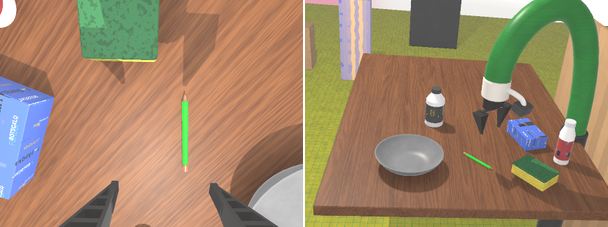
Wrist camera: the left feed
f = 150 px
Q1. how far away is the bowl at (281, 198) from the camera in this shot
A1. 222 mm

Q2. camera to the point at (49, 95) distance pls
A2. 180 mm

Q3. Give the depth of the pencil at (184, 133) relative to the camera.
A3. 190 mm

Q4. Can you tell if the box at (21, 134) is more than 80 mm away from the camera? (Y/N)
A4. Y

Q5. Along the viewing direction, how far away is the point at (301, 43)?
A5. 170 mm

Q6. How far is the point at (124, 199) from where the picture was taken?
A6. 224 mm

